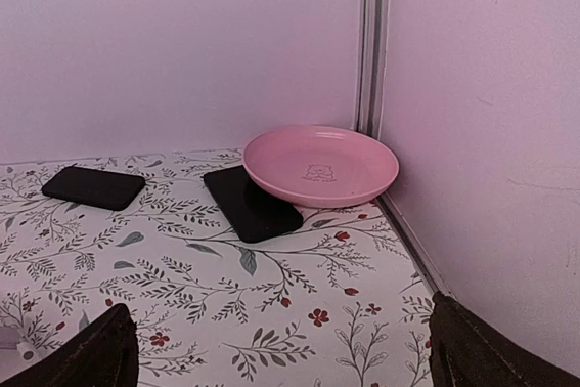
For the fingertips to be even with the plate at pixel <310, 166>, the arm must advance 34 cm.
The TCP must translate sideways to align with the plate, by 4 cm right.
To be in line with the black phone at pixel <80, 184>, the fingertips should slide 27 cm left.
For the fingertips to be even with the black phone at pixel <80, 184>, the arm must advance 29 cm.
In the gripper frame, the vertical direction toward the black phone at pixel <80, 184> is down.
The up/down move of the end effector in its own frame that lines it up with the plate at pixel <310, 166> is 13 cm down.
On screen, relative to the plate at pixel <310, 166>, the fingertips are lower.
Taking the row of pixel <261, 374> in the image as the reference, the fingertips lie above it.
